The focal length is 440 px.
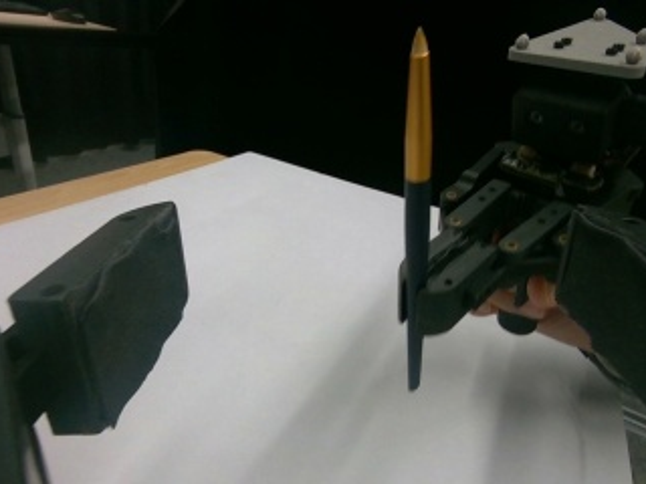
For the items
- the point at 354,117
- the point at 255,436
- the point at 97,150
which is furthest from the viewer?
the point at 97,150

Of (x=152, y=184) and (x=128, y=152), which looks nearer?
(x=152, y=184)

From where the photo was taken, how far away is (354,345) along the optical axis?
309 millimetres

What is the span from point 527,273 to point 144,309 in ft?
0.49

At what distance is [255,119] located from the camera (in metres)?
1.28

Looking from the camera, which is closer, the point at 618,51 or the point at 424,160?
the point at 424,160

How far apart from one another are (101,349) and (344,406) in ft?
0.67

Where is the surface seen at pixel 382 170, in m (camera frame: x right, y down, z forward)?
(0.138, -0.164, 1.003)

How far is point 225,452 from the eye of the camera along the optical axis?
22.4 cm

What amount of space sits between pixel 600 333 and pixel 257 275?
1.028ft

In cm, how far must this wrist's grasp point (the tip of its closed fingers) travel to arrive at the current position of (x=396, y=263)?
32.2

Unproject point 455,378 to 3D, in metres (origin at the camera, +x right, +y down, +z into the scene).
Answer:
(0.089, 0.092, 0.291)

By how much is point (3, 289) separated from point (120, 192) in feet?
0.61

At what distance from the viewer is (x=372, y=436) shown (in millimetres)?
242

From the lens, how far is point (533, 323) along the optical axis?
0.807 feet

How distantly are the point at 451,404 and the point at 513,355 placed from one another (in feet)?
0.26

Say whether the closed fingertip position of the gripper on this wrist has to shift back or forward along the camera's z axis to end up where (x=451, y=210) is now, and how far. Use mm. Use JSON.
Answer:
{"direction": "forward", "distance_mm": 100}

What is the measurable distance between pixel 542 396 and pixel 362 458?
0.14 m

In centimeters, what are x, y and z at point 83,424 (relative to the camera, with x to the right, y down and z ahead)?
(-4.2, 3.2, 7.8)

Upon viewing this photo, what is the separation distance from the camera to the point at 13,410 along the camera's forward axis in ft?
0.18

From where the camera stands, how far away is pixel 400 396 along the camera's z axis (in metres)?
0.27

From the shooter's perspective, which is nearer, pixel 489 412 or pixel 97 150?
pixel 489 412

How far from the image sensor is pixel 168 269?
0.10m

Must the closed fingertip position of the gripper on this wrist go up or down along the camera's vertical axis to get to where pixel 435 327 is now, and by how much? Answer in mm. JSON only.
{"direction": "down", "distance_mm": 37}

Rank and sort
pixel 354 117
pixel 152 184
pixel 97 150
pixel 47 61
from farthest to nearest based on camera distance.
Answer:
pixel 97 150 > pixel 47 61 > pixel 354 117 > pixel 152 184

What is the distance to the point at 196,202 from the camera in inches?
19.22

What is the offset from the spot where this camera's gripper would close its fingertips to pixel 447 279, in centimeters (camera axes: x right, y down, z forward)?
(3.7, 1.9, 5.5)
